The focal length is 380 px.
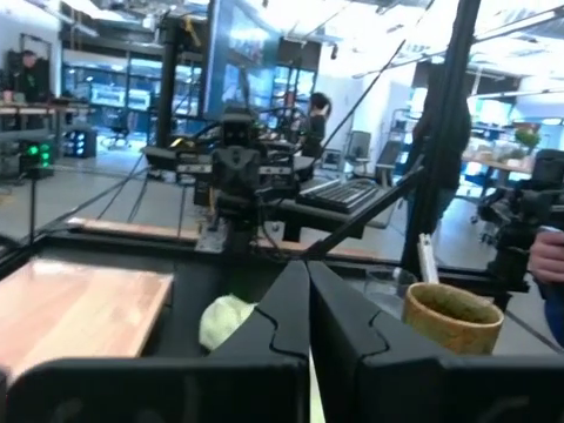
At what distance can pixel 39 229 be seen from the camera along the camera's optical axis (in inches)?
27.96

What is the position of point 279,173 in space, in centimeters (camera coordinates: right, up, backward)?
(-0.5, 6.0, -60.6)

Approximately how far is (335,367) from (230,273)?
2.083 feet

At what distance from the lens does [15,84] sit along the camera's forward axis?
4.518m

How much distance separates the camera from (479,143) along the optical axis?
5.030m

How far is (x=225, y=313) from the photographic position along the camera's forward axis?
47.5 cm

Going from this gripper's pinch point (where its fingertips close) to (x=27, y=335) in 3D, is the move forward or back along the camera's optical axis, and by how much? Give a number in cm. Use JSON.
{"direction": "forward", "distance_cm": 24.8}

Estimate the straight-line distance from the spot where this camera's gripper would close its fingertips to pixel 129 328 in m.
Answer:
0.358

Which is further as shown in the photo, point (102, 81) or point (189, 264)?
point (102, 81)

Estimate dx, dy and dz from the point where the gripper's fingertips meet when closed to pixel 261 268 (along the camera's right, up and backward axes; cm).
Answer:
(-4.8, -9.1, -63.5)

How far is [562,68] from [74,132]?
642.8cm

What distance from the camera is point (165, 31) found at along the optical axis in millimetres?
1224

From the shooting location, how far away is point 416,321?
0.406 meters

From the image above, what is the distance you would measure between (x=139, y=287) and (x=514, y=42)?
19.753ft

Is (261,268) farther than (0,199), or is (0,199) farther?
(0,199)

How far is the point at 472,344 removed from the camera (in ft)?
1.254

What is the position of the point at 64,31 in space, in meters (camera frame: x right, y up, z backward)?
(-2.830, 2.341, -4.841)

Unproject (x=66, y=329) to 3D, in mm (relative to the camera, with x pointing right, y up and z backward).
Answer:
(-220, -121, -379)

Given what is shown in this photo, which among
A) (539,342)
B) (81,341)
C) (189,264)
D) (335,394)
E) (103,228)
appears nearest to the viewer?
(335,394)

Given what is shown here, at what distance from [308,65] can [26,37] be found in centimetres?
352.4

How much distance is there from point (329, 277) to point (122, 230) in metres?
0.776

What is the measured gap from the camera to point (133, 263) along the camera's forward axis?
67.1 centimetres

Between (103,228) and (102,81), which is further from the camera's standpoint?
(102,81)

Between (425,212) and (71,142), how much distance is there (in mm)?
5292

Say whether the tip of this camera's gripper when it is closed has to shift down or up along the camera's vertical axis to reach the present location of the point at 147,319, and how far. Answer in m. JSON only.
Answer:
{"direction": "down", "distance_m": 0.104}

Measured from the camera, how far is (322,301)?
82 mm

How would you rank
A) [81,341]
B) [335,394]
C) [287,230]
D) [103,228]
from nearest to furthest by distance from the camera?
[335,394]
[81,341]
[103,228]
[287,230]
